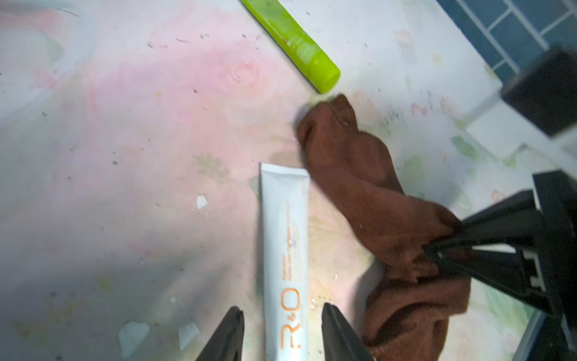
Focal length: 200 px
Side of the brown cloth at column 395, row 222 with respect to the end effector: left or right?
right
How far sideways must you move the gripper to be aligned with the white toothpaste tube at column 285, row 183? Answer in centimetres.
0.2 to the right
Along the gripper's forward direction, how far do the fingertips have left to the white toothpaste tube? Answer in centimetres. Digits only.
11.0
How far forward must the end effector still travel before its fingertips draw level with the brown cloth? Answer in centimetres. Digits only.
7.8
